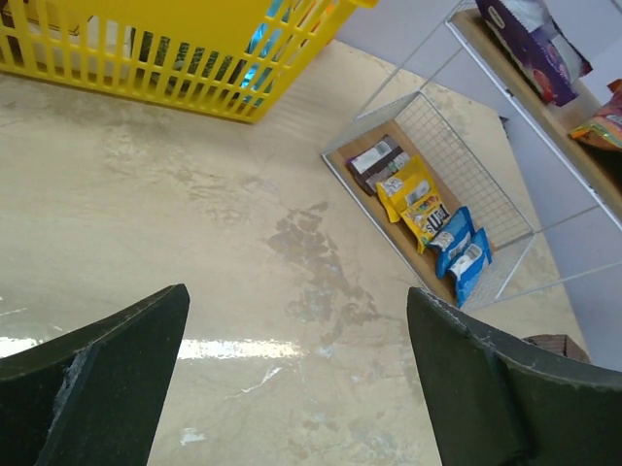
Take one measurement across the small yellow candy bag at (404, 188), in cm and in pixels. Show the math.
Real size ≈ 5.1 cm
Edge pixels: (394, 174), (414, 202)
Size in pixels = √((414 − 394)² + (202 − 174)²) = 34 px
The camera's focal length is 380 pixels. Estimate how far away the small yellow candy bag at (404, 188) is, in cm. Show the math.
Depth = focal length × real size ÷ size in pixels = 380 × 5.1 ÷ 34 = 57.0 cm
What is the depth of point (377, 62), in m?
0.733
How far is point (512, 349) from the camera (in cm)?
8.7
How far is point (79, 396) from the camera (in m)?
0.080
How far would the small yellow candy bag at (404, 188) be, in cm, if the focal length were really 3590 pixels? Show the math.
Depth = focal length × real size ÷ size in pixels = 3590 × 5.1 ÷ 34 = 538.5 cm
